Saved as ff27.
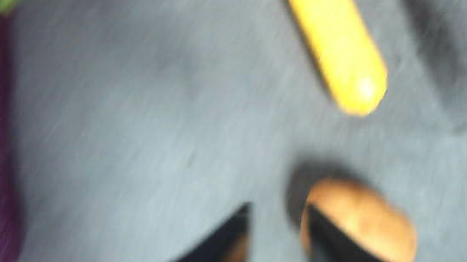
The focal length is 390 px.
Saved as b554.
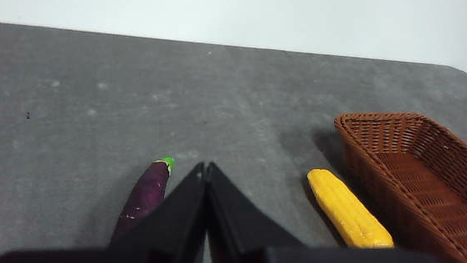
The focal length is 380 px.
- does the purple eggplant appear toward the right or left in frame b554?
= left
